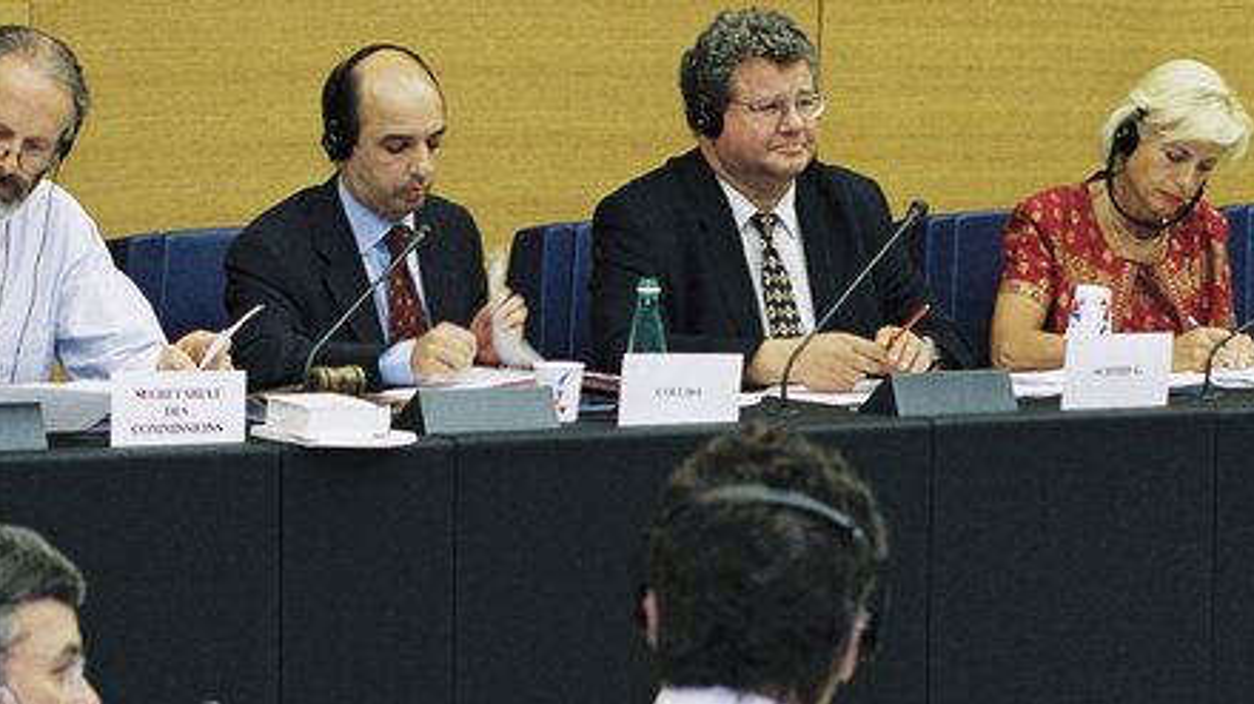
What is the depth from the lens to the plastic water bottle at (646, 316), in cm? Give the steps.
Edge pixels: (646, 277), (646, 354)
True size parallel to the image plane ≈ 10.6 cm
Apparent size = 354 − 277 = 77 px
Focal length ≈ 5770 px
Distance = focal length × true size ÷ apparent size = 5770 × 10.6 ÷ 77 = 794.3 cm
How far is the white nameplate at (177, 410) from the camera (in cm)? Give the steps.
Edge pixels: (108, 411), (246, 407)
True size parallel to the image plane ≈ 15.3 cm
Apparent size = √((246 − 108)² + (411 − 407)²) = 138 px
Distance = focal length × true size ÷ apparent size = 5770 × 15.3 ÷ 138 = 639.7 cm
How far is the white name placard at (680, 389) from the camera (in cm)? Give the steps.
Edge pixels: (618, 391), (742, 391)
True size parallel to the image plane ≈ 15.0 cm
Apparent size = 742 − 618 = 124 px
Distance = focal length × true size ÷ apparent size = 5770 × 15.0 ÷ 124 = 698.0 cm
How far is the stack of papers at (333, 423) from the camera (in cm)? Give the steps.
Edge pixels: (253, 426), (416, 435)
True size parallel to the image plane ≈ 18.5 cm
Apparent size = √((416 − 253)² + (435 − 426)²) = 163 px
Distance = focal length × true size ÷ apparent size = 5770 × 18.5 ÷ 163 = 654.9 cm
